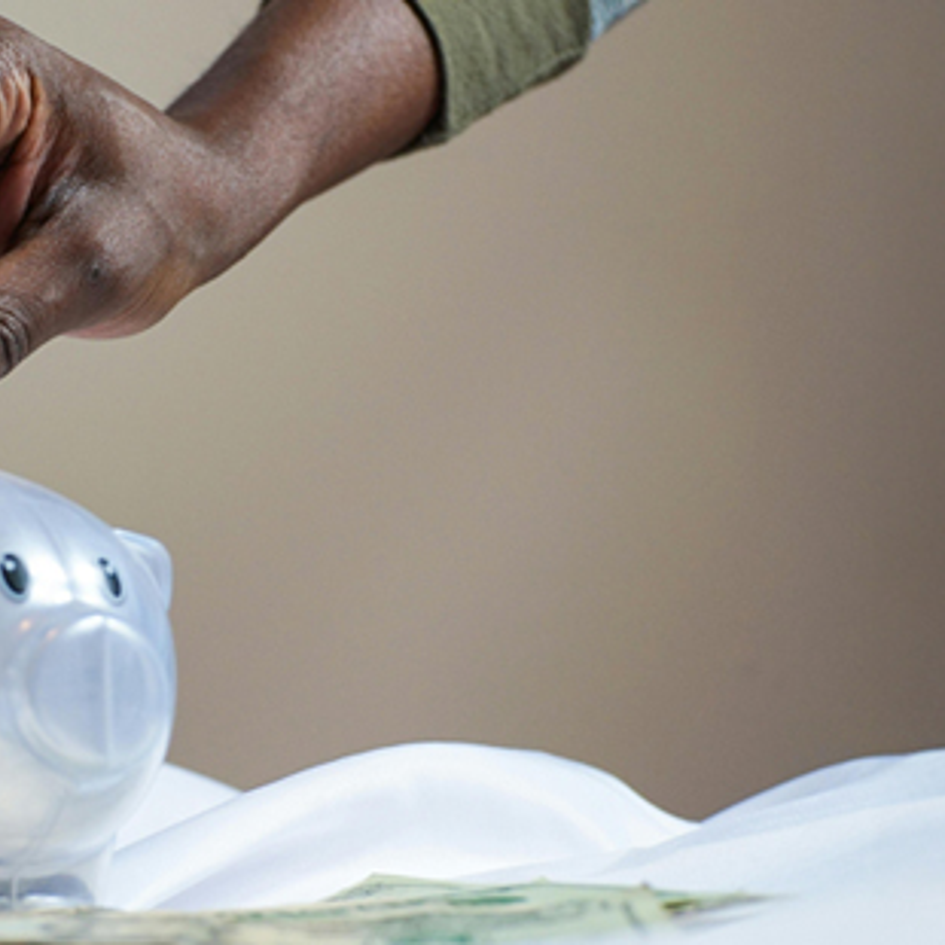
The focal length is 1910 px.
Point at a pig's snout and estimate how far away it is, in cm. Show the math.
Location: (92, 696)
Opposite edges: (22, 650), (163, 742)
Size in the image = √((163 - 22)² + (742 - 650)²) = 168 px
True size ≈ 3.5 cm
Depth = focal length × true size / size in the image = 1910 × 3.5 / 168 = 39.8 cm
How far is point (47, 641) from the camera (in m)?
0.40
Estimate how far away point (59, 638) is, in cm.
40.2
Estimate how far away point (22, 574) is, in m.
0.41
